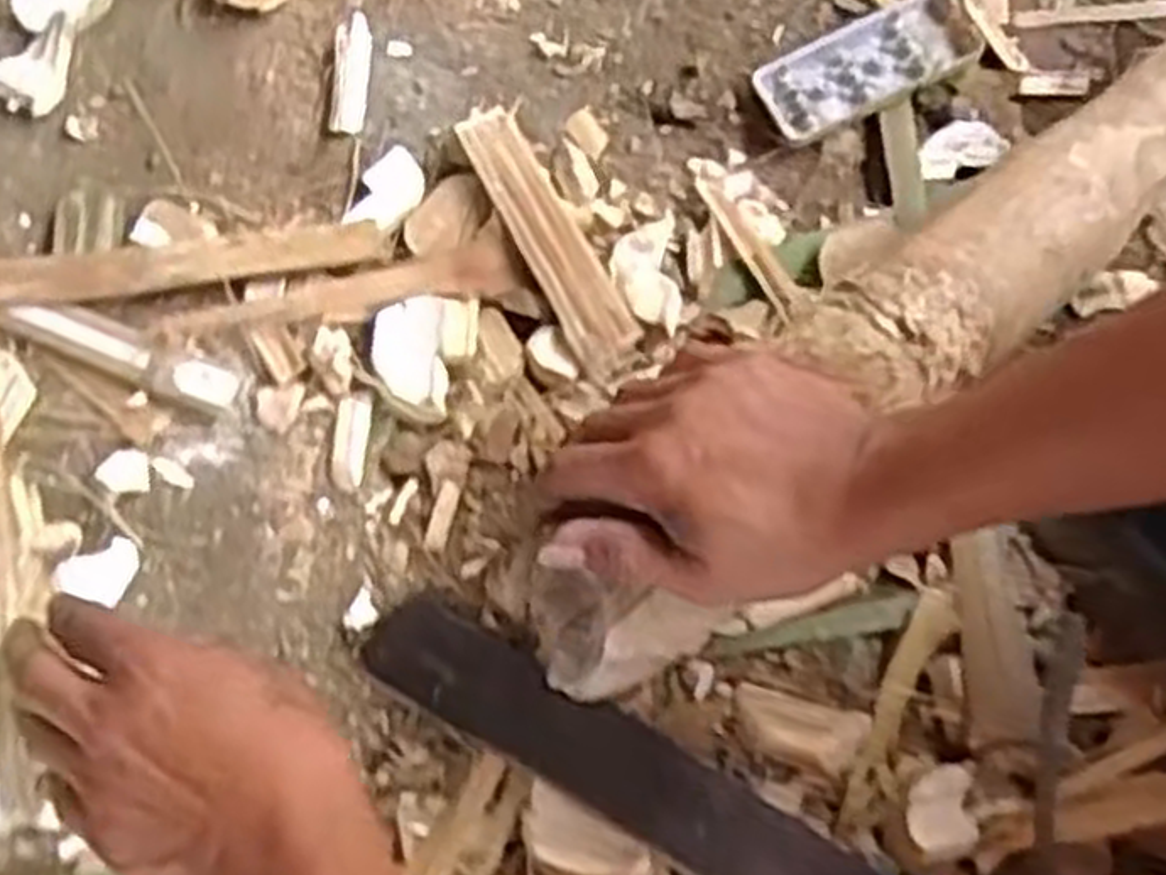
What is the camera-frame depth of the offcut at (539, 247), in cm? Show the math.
Edge pixels: (480, 111), (622, 373)
Real span across the line of sight ≈ 14.0 cm
Apparent span = √((622 - 480)² + (373 - 111)²) = 298 px
Focal length ≈ 1290 px
Distance from the camera = focal length · real span / apparent span = 1290 · 14.0 / 298 = 60.6 cm
